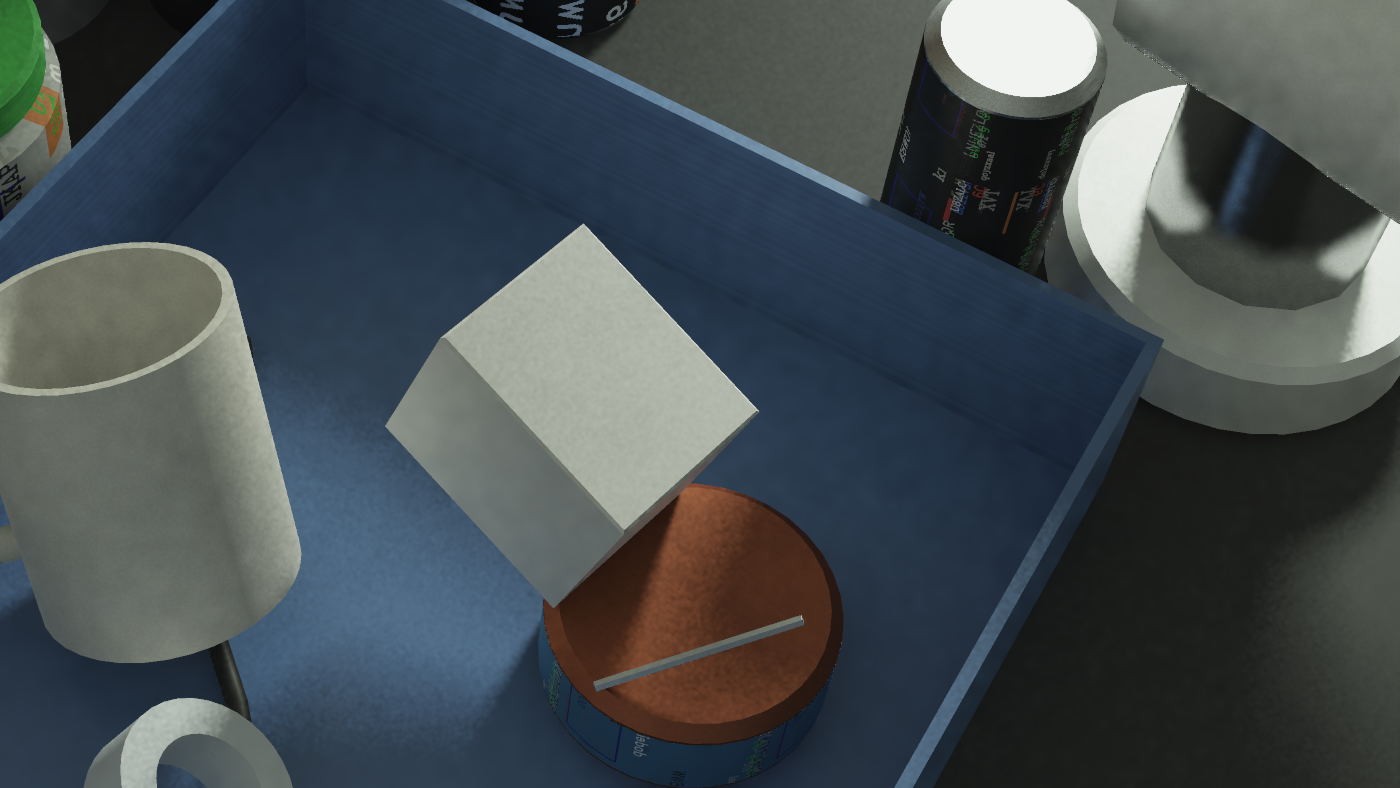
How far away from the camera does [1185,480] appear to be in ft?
2.58

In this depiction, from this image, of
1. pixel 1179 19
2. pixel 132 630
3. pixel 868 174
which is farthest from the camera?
pixel 868 174

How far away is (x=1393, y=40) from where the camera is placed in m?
0.68

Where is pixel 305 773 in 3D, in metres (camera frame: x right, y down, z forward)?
(-0.110, 0.106, 0.690)

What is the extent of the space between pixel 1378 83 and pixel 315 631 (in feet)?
1.10

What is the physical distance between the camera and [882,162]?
851mm

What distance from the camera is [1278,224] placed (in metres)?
0.75

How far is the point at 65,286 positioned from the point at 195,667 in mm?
114

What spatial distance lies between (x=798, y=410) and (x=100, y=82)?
26.2cm

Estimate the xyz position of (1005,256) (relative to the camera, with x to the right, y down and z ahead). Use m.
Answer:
(0.091, -0.041, 0.743)

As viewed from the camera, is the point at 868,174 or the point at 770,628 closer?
the point at 770,628

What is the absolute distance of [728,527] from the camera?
0.71 metres

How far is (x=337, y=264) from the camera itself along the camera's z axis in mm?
795

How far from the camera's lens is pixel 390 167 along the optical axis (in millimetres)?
821

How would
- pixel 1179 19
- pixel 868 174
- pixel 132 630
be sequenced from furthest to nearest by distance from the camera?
1. pixel 868 174
2. pixel 1179 19
3. pixel 132 630

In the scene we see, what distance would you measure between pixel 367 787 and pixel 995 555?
0.20m

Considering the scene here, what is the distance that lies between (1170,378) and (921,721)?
0.476 ft

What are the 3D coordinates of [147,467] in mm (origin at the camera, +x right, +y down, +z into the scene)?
(-141, 19, 635)

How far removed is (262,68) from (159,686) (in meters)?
0.21

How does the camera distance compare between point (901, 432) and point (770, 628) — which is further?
point (901, 432)

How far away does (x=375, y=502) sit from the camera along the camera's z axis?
2.443 ft

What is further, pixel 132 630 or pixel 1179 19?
pixel 1179 19

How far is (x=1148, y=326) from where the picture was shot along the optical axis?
0.78 meters
